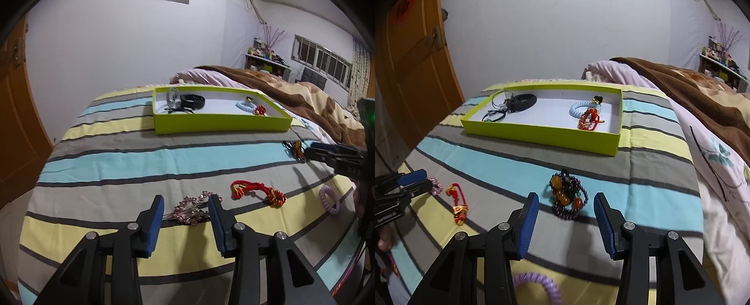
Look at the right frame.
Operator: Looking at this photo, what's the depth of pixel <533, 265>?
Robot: Relative to the camera, pixel <533, 265> sits at a depth of 10.3 cm.
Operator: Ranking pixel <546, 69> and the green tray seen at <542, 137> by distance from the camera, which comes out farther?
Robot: Of pixel <546, 69> and the green tray seen at <542, 137>, the camera is farther from pixel <546, 69>.
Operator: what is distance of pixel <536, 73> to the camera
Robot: Measured from the camera, pixel <536, 73> is 117.5 cm away.
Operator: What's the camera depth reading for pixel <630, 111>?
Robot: The camera sees pixel <630, 111> at a depth of 25.2 cm.
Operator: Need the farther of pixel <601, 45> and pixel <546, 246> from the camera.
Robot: Between pixel <601, 45> and pixel <546, 246>, the more distant from the lens is pixel <601, 45>.
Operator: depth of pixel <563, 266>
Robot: The distance between the lens and pixel <563, 266> is 10.1 cm.
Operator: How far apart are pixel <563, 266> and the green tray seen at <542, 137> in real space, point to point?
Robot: The straight-line distance between pixel <563, 266> and the green tray seen at <542, 137> is 15.2 cm.
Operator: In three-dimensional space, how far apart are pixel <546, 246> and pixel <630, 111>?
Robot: As the crow flies, pixel <546, 246> to pixel <630, 111> is 24.9 cm.
